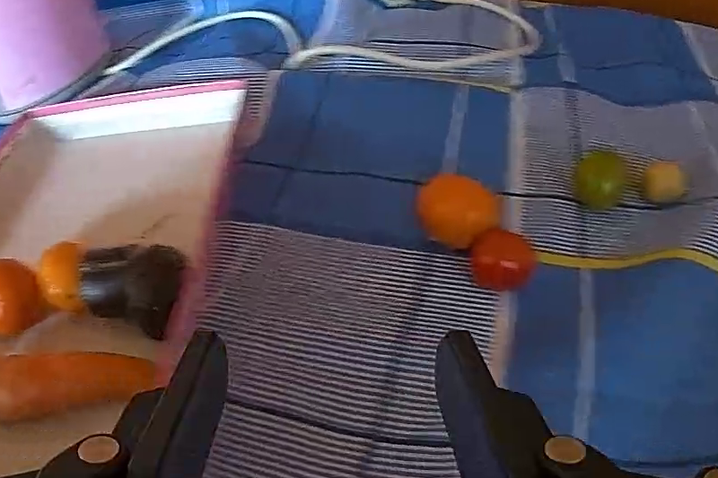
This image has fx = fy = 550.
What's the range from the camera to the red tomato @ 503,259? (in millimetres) 236 millimetres.
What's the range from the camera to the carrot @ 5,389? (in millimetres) 198 millimetres.
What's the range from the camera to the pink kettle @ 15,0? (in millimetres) 388 millimetres.
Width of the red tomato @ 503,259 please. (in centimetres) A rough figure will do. 3 centimetres.
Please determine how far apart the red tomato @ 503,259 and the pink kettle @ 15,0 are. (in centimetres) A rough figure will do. 42 centimetres.
